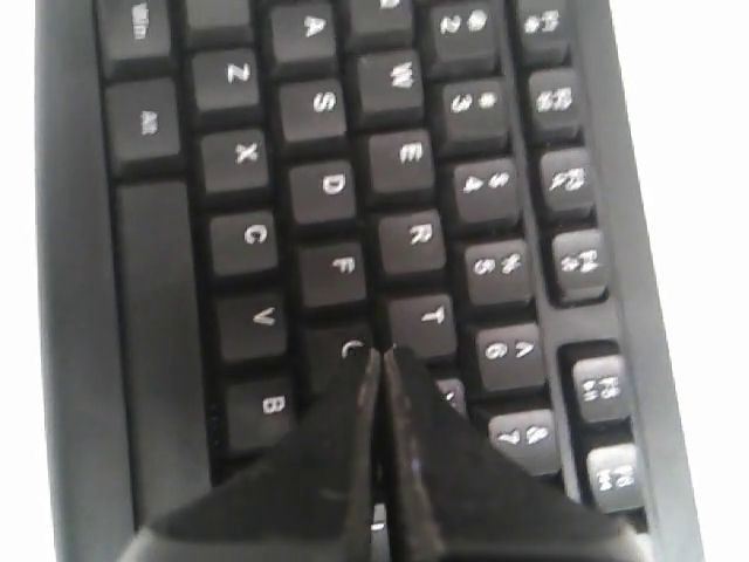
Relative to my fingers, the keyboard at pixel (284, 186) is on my left.
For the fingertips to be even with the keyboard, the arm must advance 31 mm.
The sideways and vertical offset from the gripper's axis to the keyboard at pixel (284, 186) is 22 mm to the left and 42 mm up.
